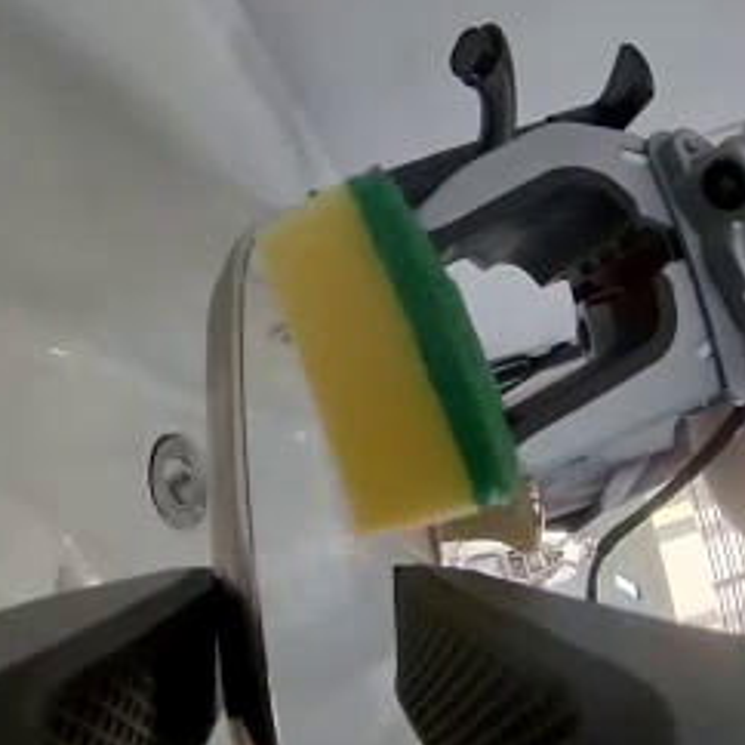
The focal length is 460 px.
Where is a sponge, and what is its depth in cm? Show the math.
Pixel: (410, 407)
Endpoints: (331, 189), (447, 517)
Span in pixels = sqrt((447 - 331)^2 + (517 - 189)^2) = 348 px
Real span ≈ 7.1 cm
Depth = focal length * real span / span in pixels = 460 * 7.1 / 348 = 9.4 cm
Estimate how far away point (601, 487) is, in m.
0.837
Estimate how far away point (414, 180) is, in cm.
27.0
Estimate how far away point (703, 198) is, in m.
0.133
